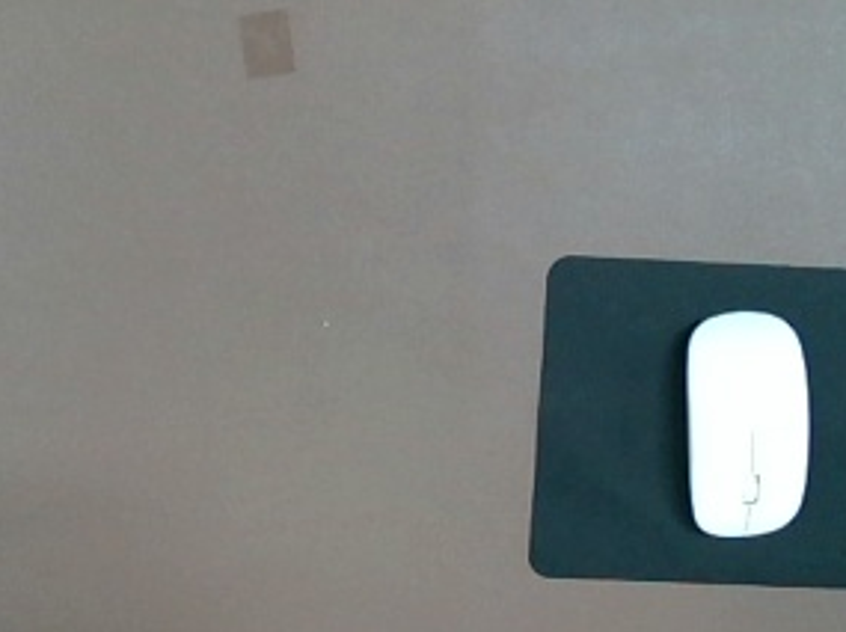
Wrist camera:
- the mouse @ (x=746, y=378) overall length (cm): 11.0
- the mouse @ (x=746, y=378) measured width (cm): 5.8
